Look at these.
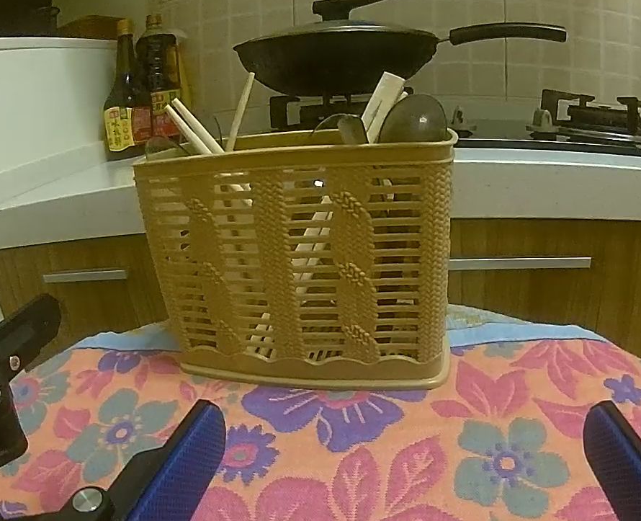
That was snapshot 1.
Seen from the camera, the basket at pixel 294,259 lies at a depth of 23.8 cm.
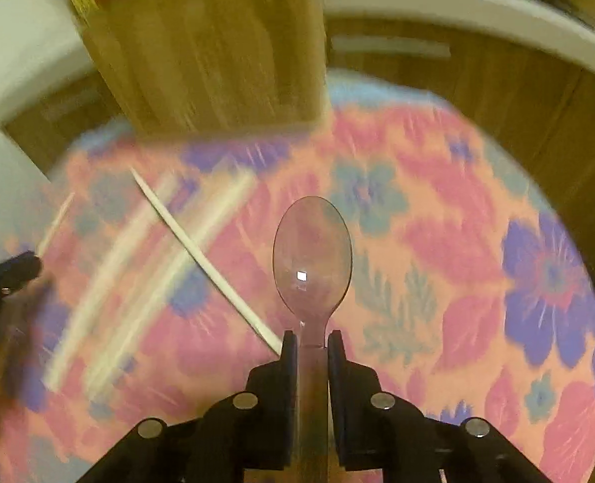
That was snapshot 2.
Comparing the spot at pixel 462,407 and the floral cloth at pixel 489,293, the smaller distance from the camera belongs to the spot at pixel 462,407.
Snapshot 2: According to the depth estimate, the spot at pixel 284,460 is 6.1 cm from the camera.
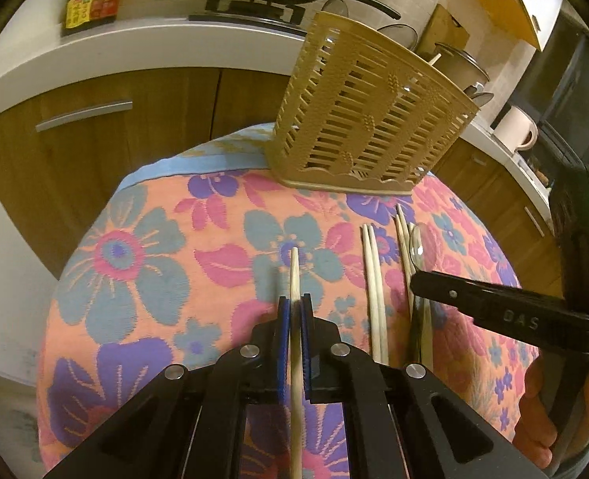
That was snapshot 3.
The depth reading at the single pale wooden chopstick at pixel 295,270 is 14.8 cm.
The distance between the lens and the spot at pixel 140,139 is 24.8 cm.
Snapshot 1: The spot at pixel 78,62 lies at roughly 69.8 cm from the camera.
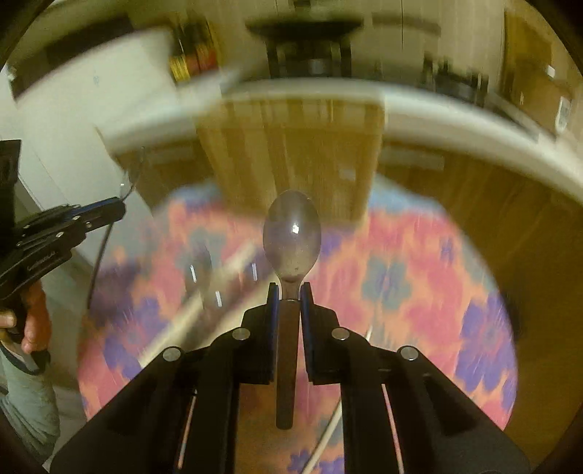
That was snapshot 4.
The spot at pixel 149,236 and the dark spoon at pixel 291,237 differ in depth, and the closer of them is the dark spoon at pixel 291,237.
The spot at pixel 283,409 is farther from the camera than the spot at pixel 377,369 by 3.5 cm.
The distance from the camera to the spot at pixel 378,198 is 29.0 cm.
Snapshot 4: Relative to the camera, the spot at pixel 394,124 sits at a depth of 27.7 cm.
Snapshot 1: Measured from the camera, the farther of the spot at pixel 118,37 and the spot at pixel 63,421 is the spot at pixel 118,37.
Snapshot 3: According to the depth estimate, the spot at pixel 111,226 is 12.6 cm from the camera.
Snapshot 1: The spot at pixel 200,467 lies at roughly 8.9 cm from the camera.
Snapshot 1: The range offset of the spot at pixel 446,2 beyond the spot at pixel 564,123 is 19.7 cm.
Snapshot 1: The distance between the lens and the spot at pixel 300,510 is 18.3 cm.
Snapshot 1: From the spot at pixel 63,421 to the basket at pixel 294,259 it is 19.8 cm.
